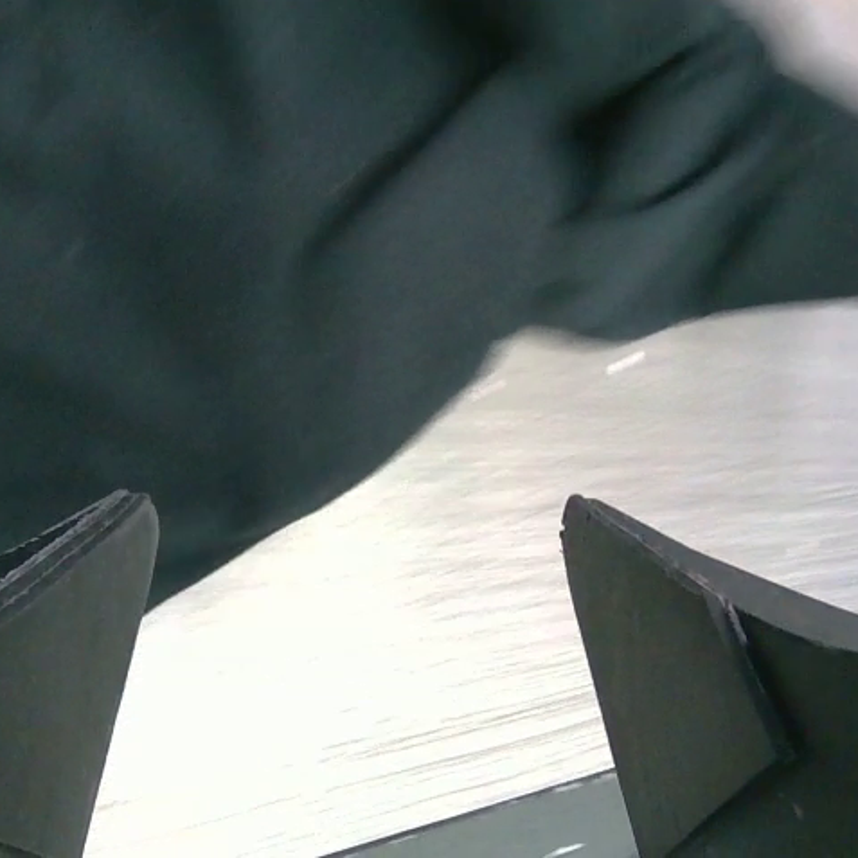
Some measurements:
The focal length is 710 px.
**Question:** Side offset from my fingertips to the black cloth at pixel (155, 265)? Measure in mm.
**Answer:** The lateral offset of the black cloth at pixel (155, 265) from the gripper fingertips is 61 mm to the left.

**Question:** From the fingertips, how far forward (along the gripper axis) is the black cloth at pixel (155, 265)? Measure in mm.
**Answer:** Along the tool axis, the black cloth at pixel (155, 265) sits beyond the tool tip by 92 mm.

